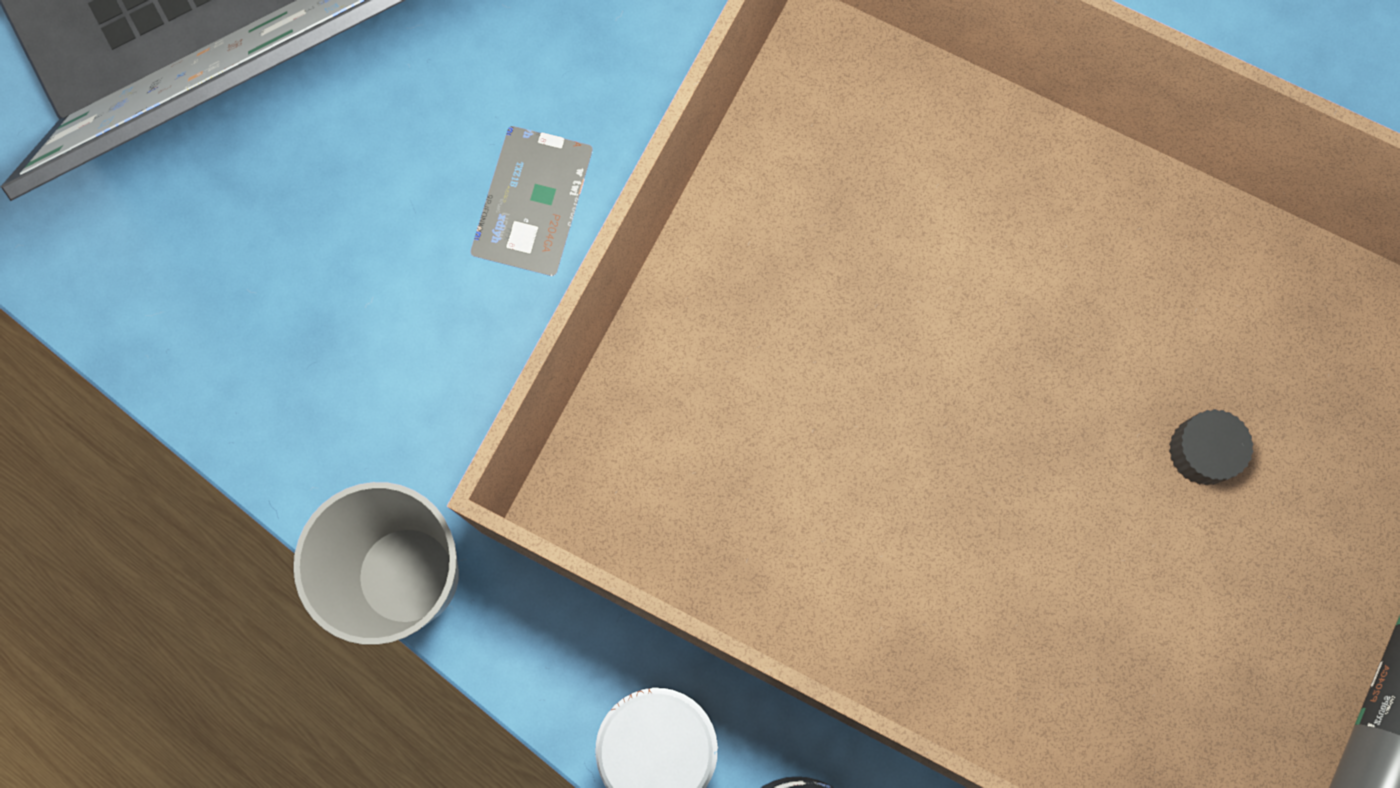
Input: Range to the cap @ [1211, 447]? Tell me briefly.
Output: Maybe 0.812 m.
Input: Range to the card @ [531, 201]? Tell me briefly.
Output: Maybe 0.868 m.
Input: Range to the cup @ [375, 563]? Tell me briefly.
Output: Maybe 0.819 m.
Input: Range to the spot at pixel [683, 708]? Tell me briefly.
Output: Maybe 0.692 m.
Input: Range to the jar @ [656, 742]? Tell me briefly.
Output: Maybe 0.689 m.
